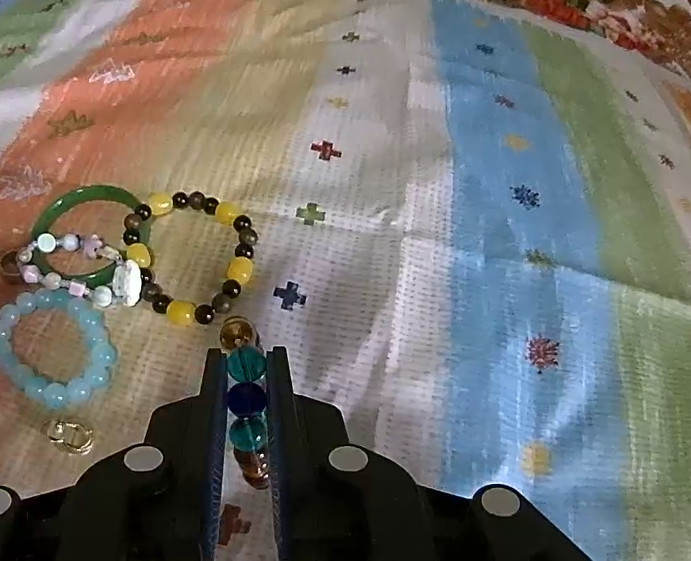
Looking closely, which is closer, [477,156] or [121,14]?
[477,156]

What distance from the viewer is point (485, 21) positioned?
0.502 meters

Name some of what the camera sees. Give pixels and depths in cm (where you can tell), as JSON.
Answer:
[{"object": "yellow-and-dark bracelet", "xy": [193, 258]}, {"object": "striped cloth", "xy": [493, 224], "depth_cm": 29.6}, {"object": "green bangle", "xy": [90, 235]}]

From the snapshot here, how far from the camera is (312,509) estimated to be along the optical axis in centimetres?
7.4

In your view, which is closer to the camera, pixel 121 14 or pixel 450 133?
pixel 450 133

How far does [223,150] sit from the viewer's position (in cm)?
30.2

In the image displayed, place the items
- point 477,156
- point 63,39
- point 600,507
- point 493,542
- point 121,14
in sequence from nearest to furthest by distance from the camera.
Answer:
point 493,542, point 600,507, point 477,156, point 63,39, point 121,14

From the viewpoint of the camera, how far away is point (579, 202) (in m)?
0.328

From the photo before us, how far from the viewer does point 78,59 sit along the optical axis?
1.164ft

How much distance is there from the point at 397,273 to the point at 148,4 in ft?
1.305

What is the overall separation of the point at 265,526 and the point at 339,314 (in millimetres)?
109

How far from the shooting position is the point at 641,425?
0.770 feet

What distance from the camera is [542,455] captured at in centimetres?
21.9

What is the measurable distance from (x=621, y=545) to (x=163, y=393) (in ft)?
0.795

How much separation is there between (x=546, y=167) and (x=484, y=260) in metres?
0.122

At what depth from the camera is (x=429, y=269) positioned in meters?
0.268

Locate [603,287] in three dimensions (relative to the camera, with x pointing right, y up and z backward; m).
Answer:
(0.168, -0.007, -0.284)

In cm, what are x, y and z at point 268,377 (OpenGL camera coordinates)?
(-1.7, -2.2, -10.9)
